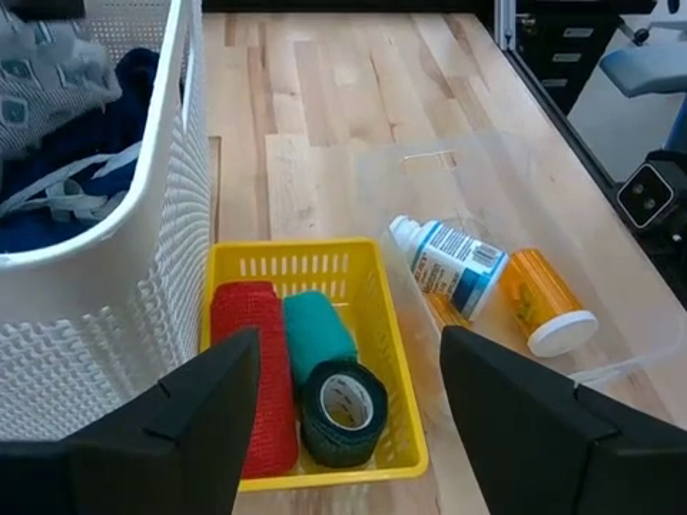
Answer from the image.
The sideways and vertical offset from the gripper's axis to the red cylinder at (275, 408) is 3.0 centimeters to the left and 10.6 centimeters down.
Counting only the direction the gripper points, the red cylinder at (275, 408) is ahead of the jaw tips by 11.5 centimeters.
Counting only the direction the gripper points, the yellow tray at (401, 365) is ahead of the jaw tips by 13.5 centimeters.
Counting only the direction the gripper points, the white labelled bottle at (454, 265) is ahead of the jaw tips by 20.9 centimeters.
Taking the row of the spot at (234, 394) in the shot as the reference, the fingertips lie above it.
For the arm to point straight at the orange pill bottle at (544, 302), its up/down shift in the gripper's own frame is 8.3 centimeters down.
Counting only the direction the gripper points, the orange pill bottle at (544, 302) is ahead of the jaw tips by 20.5 centimeters.
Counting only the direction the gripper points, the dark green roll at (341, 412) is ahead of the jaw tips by 12.2 centimeters.
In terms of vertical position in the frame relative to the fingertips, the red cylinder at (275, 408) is further down.
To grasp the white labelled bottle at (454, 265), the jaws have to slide right.
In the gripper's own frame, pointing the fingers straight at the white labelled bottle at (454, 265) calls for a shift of 8.9 centimeters to the right and 5.7 centimeters down.
